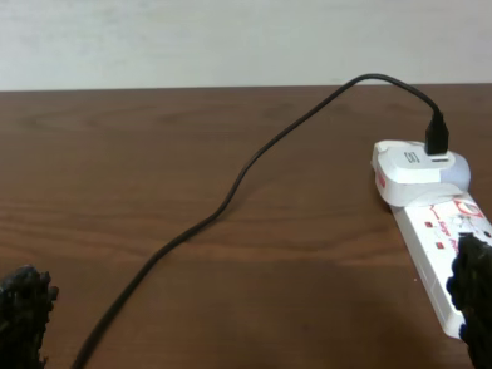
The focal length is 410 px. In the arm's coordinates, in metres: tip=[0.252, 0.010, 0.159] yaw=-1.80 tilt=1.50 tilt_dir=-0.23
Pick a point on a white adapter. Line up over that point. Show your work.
White adapter: pixel (422, 181)
Where the gripper would land: below the picture
Gap right in the picture ≈ 0.141 m
Gap up in the picture ≈ 0.195 m
Picture right, in the arm's axes = (cos(yaw), sin(yaw)) = (cos(-1.80), sin(-1.80)) = (-0.227, -0.974)
Picture up, in the arm's axes = (-sin(yaw), cos(yaw)) = (0.974, -0.227)
Move = gap right × picture right + gap up × picture up = 0.141 × (-0.227, -0.974) + 0.195 × (0.974, -0.227) = (0.158, -0.182) m
Goal = tip + move = (0.252, 0.010) + (0.158, -0.182) = (0.410, -0.172) m
Length of the move = √(0.158² + (-0.182)²) = 0.241 m
Lined up to begin with (within 0.02 m)? 0.241 ≥ 0.02, so no
